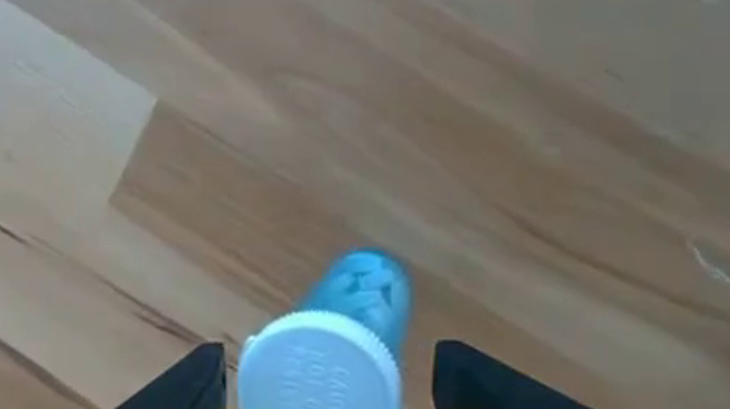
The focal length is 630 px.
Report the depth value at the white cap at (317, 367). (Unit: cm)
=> 9.4
